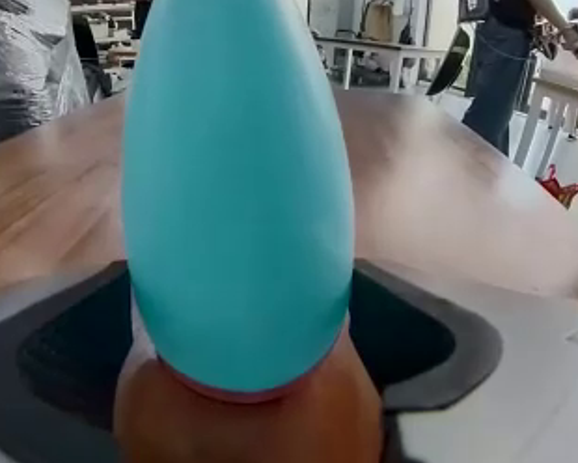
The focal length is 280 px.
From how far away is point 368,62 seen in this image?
3501 mm

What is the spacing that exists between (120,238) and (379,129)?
1.030ft

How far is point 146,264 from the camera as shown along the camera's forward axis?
0.229ft

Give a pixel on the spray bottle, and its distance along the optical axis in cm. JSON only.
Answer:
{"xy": [235, 182], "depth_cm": 5.8}

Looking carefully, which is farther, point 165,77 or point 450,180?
point 450,180

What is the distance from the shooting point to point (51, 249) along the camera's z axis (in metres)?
0.14

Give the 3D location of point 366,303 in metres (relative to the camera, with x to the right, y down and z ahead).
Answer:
(0.022, 0.021, 0.083)

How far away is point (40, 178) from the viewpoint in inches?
7.29

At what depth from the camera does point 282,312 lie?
73 millimetres

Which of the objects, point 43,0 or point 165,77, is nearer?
point 165,77

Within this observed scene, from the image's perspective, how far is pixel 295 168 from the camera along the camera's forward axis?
2.41 inches

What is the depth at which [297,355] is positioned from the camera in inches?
3.24

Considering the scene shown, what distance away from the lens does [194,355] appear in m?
0.08

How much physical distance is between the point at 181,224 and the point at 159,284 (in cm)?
2.0

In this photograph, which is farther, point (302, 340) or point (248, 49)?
point (302, 340)

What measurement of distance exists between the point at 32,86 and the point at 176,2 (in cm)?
51.7

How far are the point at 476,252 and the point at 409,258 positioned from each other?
5.1cm

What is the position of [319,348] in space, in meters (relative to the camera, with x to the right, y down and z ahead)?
(0.009, 0.034, 0.087)
